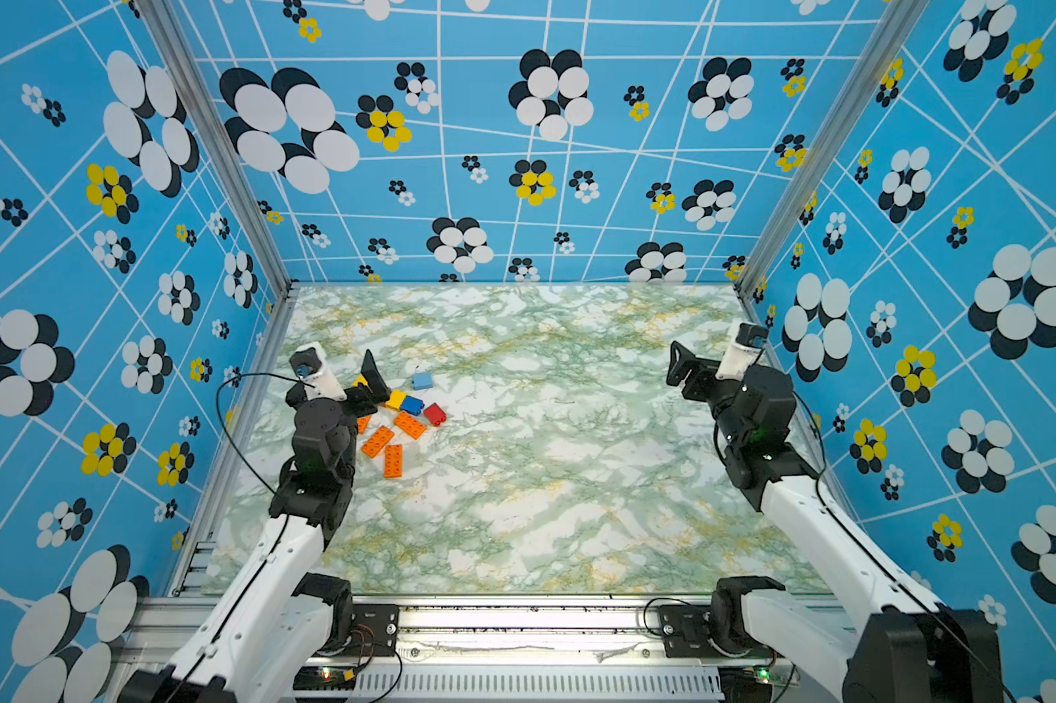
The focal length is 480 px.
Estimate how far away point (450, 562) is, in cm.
81.8
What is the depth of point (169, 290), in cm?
84.5
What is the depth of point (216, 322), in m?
0.981
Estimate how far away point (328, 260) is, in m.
1.209
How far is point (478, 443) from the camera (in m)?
0.954
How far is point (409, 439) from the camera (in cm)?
96.6
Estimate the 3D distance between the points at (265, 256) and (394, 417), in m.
0.527
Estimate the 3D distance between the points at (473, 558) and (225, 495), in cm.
48.4
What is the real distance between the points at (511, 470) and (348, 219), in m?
0.667
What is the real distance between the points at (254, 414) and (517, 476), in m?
0.567
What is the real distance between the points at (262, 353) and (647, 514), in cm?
91.3
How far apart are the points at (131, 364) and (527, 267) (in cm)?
84.1
